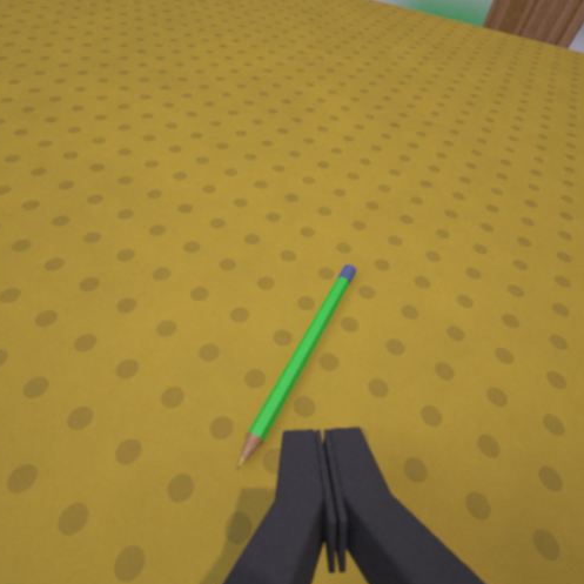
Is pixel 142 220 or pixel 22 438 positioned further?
pixel 142 220

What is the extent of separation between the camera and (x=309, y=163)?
0.289 meters

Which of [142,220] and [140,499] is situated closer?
[140,499]

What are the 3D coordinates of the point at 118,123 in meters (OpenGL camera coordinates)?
(-0.145, 0.140, -0.300)

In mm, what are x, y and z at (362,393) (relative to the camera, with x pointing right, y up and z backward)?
(33, -48, -170)

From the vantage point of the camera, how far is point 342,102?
1.200 ft

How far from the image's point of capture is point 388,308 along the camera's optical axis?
203 millimetres

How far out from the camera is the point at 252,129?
315mm

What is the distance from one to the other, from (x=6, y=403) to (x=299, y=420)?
124 mm

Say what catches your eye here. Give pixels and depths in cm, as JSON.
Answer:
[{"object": "pencil", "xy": [296, 364], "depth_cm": 16.8}]

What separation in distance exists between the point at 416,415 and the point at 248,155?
0.743ft

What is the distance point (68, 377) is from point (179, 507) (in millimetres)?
76

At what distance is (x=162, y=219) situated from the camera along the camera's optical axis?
23.3cm

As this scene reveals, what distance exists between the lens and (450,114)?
372 mm

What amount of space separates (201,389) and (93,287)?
0.086 m

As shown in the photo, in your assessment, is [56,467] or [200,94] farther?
[200,94]

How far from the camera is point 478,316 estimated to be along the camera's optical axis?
0.206 m

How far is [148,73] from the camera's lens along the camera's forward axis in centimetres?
36.6
